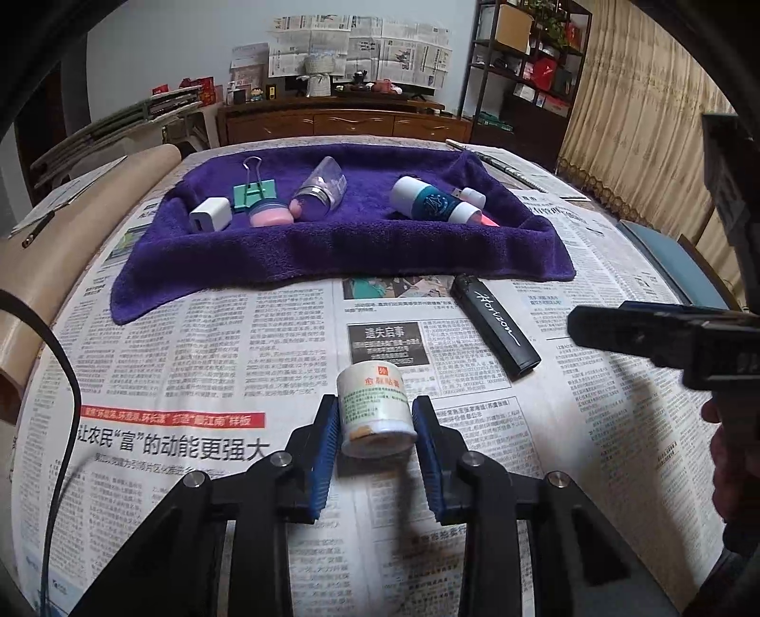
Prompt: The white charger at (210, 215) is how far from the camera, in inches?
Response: roughly 7.6 inches

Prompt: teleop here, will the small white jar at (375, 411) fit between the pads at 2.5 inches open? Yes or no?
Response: yes

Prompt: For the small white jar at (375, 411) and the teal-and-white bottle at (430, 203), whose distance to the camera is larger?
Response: the teal-and-white bottle

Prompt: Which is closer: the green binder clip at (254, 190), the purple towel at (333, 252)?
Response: the purple towel

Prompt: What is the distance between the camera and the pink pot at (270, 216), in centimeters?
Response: roughly 20.4 centimeters

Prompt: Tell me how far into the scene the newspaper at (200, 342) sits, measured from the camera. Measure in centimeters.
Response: roughly 15.0 centimeters

